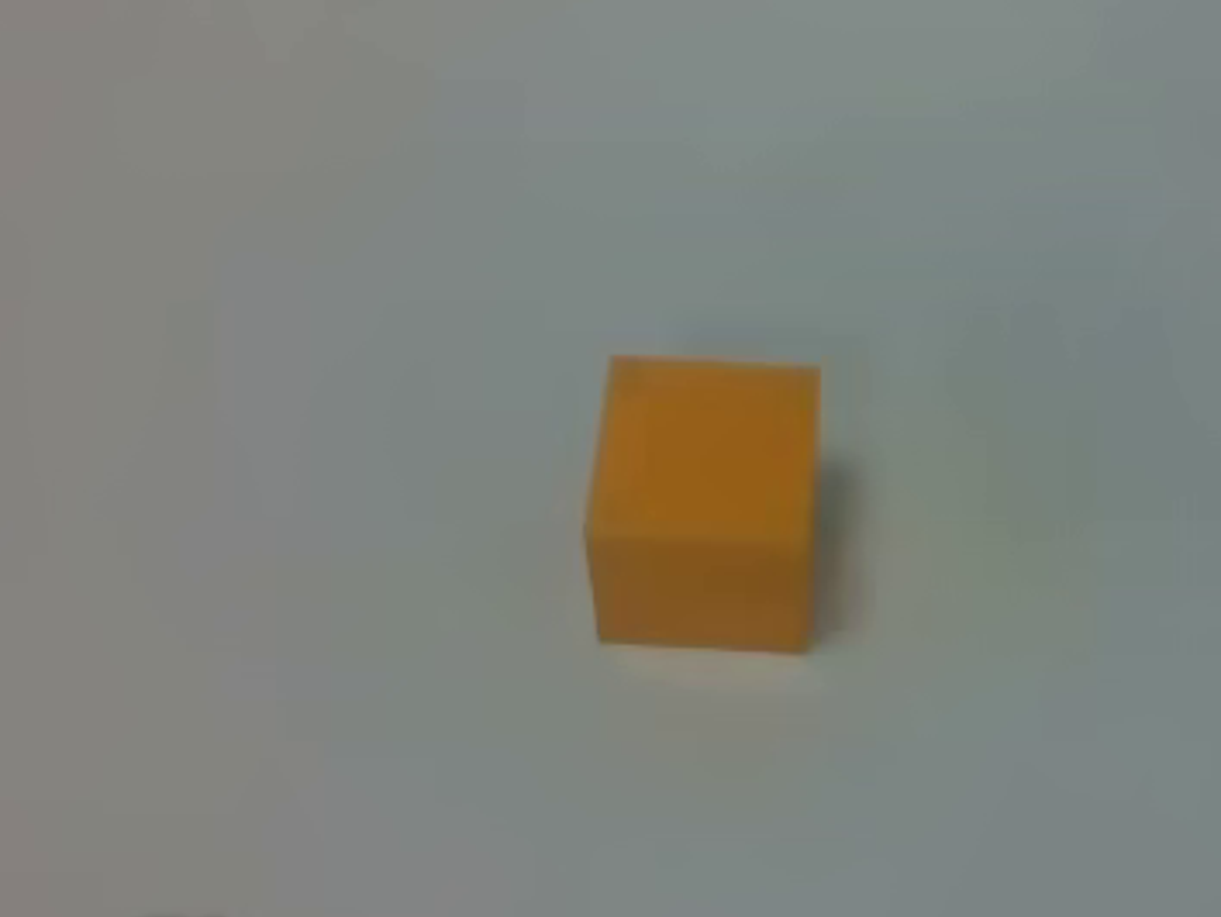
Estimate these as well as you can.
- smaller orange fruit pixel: no smaller orange fruit in view
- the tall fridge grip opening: not in the image
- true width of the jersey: jersey not visible
